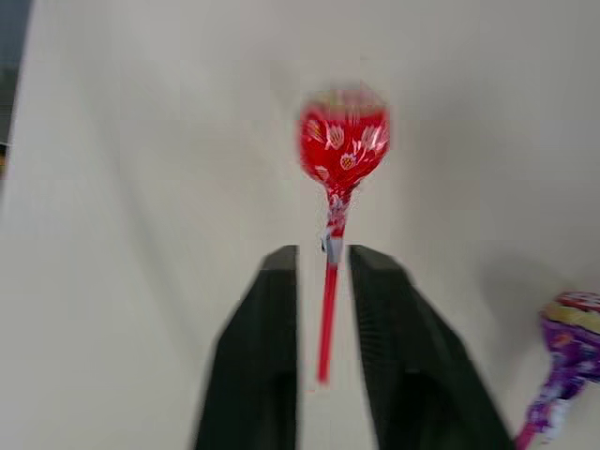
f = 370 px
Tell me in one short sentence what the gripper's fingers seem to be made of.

They seem to be made of black plastic or rubber.

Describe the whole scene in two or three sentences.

Two wrapped lollipops are seen from above against a plain, pale surface. One has a shiny red wrapper and a red stick, and sits between the tips of two dark gripper fingers. The other, with a purple, red and yellow wrapper, is partly cut off at the right edge.

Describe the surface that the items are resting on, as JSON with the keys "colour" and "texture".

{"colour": "off-white", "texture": "smooth"}

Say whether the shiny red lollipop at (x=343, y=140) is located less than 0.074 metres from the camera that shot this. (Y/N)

N

